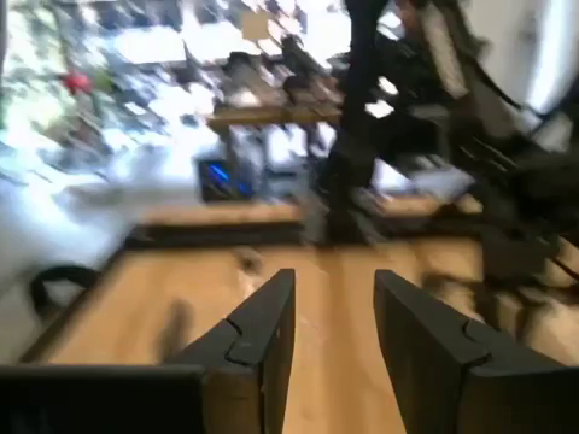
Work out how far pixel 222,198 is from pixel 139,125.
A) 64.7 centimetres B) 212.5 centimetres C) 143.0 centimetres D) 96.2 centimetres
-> B
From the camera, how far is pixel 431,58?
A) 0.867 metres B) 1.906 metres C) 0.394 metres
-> C
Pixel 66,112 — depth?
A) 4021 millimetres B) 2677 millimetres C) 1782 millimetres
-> A
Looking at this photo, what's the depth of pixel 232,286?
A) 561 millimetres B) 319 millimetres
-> A
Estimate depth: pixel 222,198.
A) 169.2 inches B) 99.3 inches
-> B
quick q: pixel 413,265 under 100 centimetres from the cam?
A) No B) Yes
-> B
